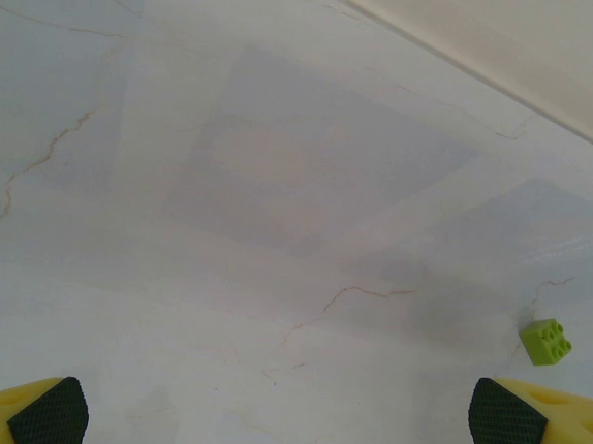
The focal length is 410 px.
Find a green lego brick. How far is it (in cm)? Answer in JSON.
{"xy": [544, 341], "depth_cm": 35.6}
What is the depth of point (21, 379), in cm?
19.8
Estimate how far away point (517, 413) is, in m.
0.076
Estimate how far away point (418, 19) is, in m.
0.455
